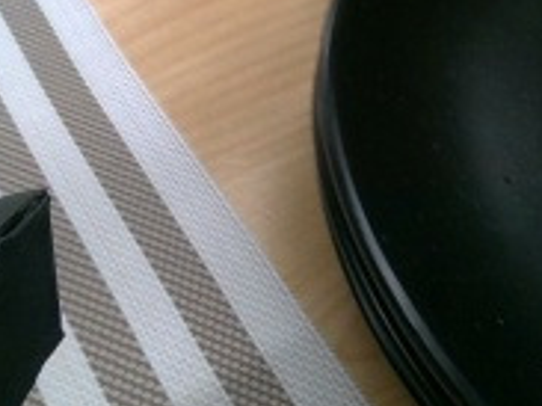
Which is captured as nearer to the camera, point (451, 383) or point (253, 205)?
point (451, 383)

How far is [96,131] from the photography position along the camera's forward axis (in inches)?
6.89

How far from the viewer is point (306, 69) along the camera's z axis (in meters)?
0.198

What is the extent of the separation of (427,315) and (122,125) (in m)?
0.101

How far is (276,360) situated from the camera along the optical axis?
148 millimetres

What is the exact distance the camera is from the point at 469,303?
0.135 metres

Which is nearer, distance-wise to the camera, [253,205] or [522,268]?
[522,268]

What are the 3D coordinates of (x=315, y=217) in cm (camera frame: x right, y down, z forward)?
(1.2, 0.4, 17.0)

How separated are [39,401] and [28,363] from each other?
0.179 feet

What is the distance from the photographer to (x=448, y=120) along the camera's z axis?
163mm

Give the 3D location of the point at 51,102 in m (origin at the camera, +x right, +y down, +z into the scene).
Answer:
(-0.061, -0.028, 0.179)

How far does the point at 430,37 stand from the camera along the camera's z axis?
0.561 feet

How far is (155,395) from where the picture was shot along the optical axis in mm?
140

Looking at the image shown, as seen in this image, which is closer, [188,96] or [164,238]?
[164,238]

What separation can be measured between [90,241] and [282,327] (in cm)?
5.1

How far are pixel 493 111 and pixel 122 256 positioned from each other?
10.3cm

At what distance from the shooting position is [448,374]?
0.110 metres

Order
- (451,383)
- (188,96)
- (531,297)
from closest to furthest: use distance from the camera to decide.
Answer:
(451,383) → (531,297) → (188,96)

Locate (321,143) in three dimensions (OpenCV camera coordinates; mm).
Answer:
(11, -13, 138)

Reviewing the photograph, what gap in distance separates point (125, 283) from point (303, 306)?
43 millimetres

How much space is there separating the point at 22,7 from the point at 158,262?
0.098 metres

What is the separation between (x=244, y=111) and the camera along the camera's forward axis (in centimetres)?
18.6

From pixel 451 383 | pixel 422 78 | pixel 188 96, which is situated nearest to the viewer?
pixel 451 383
